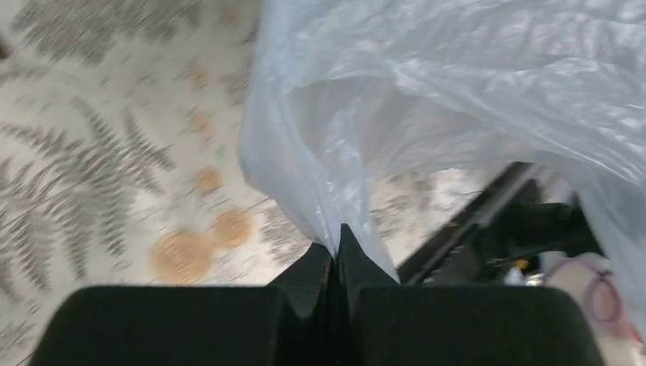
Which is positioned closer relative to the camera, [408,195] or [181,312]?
[181,312]

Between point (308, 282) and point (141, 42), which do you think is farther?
point (141, 42)

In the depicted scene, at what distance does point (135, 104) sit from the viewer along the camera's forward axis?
26.1cm

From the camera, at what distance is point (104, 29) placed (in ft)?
0.840

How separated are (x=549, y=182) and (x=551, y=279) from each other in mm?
158

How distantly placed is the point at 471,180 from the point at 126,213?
1.279 feet

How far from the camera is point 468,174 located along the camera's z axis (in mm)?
478

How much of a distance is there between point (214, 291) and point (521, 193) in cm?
58.3

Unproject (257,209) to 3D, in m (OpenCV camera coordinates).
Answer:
(-0.050, 0.021, 0.304)

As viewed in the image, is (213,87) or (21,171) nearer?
(21,171)

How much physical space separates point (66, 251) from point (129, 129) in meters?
0.083

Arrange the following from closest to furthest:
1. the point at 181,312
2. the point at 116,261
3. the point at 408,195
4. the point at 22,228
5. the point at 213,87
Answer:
the point at 181,312, the point at 22,228, the point at 116,261, the point at 213,87, the point at 408,195

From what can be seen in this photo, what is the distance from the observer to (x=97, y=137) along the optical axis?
0.806ft

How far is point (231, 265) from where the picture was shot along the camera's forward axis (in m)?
0.285

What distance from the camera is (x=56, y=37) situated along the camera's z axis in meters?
0.240

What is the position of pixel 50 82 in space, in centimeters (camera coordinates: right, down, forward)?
(-16.2, -6.0, 23.5)

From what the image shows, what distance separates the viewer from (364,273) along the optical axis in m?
0.094

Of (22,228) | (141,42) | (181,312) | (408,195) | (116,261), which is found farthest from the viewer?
(408,195)

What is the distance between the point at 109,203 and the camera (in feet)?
0.804

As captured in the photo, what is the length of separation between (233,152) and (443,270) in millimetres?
268

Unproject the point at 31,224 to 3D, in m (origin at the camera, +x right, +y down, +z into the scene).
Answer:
(-0.162, 0.023, 0.222)

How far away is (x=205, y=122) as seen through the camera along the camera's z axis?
0.287m

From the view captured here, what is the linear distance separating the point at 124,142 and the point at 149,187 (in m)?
0.033
